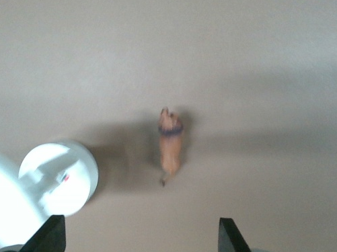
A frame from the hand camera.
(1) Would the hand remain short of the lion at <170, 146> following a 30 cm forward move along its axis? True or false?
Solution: false
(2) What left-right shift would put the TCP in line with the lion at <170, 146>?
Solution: From here, 26 mm to the right.
